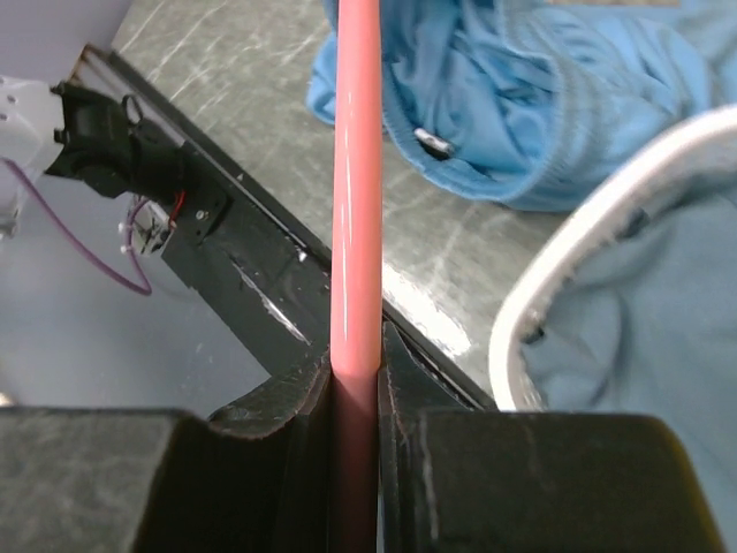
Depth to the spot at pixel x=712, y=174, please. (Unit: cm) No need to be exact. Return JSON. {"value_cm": 27}
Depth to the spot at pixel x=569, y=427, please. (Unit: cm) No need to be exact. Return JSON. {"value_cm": 3}
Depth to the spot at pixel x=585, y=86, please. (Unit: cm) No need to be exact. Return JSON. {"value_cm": 28}
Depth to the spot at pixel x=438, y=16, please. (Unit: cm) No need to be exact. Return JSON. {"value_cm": 36}
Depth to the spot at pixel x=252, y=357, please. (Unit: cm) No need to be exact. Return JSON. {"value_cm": 47}
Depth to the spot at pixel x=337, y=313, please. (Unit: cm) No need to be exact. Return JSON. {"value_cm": 10}
